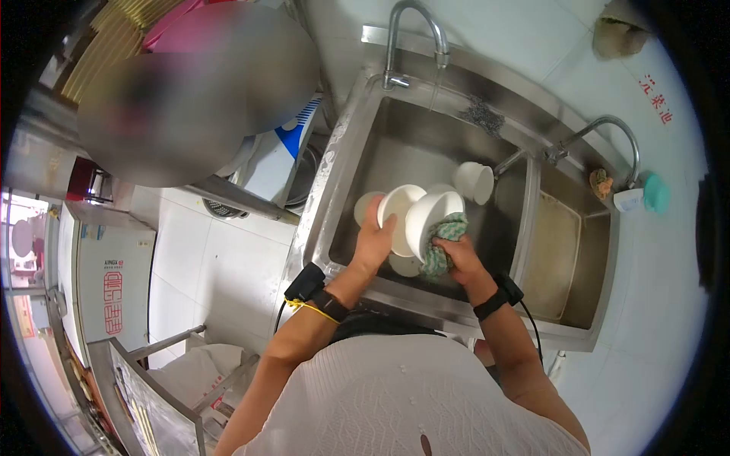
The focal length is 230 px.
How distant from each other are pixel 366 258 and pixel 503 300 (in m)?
0.247

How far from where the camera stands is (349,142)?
0.478 metres

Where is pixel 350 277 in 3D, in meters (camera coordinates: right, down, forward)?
(-0.010, 0.062, 0.333)

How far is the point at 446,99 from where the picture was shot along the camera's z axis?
18.74 inches

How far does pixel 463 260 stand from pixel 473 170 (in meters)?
0.369

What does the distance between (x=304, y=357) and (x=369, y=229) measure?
0.215 m

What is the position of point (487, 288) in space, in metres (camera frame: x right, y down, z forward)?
(0.218, 0.092, 0.342)

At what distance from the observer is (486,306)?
1.103 feet

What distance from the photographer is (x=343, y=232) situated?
0.508 meters

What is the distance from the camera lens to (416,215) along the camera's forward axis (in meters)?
0.344

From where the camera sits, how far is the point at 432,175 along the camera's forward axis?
652 millimetres

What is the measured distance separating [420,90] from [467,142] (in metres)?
0.231

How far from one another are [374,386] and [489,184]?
2.179ft

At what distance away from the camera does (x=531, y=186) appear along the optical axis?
45.3 centimetres

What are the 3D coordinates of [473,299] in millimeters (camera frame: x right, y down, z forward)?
(201, 113, 359)

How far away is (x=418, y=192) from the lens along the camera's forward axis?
15.50 inches

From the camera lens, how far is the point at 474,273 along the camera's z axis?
0.354 m
